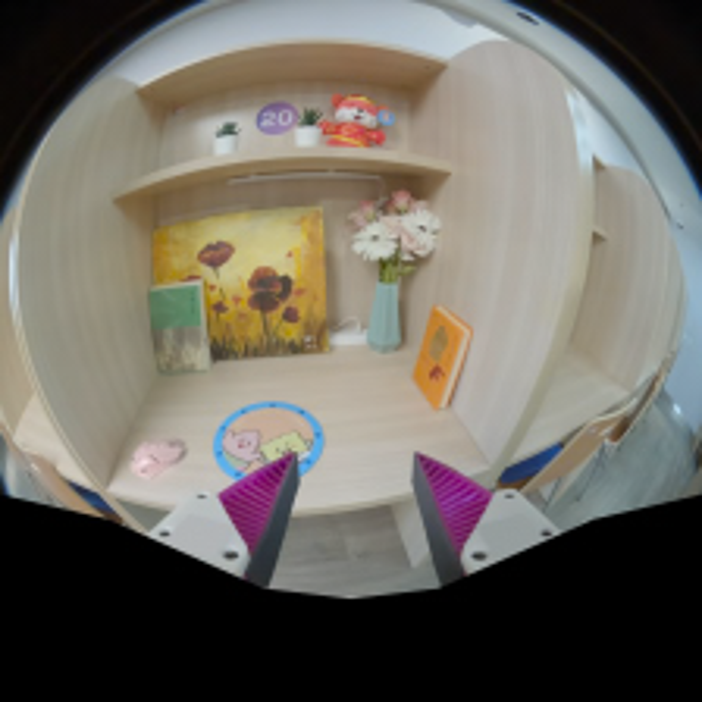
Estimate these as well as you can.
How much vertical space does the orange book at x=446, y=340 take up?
18.9 centimeters
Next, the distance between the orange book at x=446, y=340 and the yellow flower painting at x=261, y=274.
47.7 centimeters
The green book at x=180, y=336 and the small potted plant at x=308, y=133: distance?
58.7 centimeters
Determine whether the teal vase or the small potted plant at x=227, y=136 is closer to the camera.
the small potted plant
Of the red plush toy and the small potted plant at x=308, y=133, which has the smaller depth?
the small potted plant
